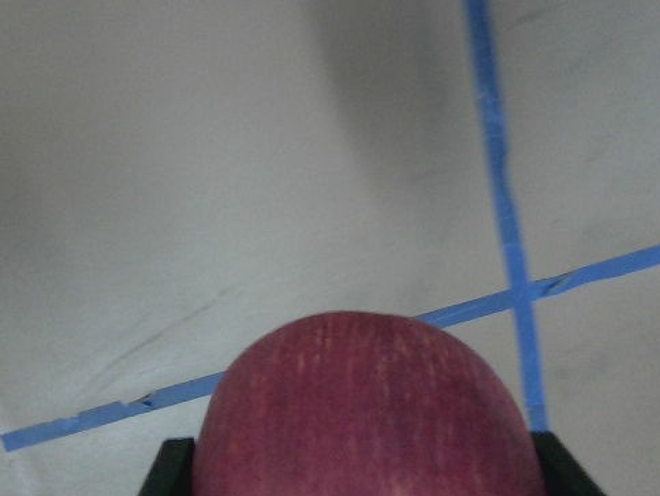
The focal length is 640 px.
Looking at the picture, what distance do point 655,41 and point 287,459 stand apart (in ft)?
0.769

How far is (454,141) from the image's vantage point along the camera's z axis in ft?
0.880

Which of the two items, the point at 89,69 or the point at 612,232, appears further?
the point at 612,232

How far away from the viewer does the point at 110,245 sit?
267mm

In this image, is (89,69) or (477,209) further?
(477,209)

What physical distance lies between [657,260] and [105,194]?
0.819 feet

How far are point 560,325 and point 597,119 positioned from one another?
98mm

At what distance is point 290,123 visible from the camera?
25.7cm

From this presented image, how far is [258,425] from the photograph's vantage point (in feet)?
0.438

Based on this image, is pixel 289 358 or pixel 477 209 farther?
pixel 477 209

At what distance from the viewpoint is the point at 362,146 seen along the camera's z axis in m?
0.264

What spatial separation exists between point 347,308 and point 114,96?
0.135 meters

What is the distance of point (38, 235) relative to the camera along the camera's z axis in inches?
10.30

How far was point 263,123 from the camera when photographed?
0.256 m

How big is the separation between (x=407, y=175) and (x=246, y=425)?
160 millimetres

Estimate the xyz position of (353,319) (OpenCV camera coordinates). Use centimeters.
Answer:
(0.6, 1.8, 15.9)

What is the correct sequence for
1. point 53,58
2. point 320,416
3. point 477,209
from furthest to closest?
point 477,209 → point 53,58 → point 320,416

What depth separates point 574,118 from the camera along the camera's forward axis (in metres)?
0.271

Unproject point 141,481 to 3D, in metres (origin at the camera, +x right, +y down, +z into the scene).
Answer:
(-0.092, 0.114, 0.311)

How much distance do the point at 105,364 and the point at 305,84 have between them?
15.3 centimetres

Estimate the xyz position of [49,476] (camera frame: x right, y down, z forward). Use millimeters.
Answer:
(-135, 110, 304)

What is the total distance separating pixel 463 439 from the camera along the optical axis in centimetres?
12.5

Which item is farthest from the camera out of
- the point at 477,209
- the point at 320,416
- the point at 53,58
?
the point at 477,209
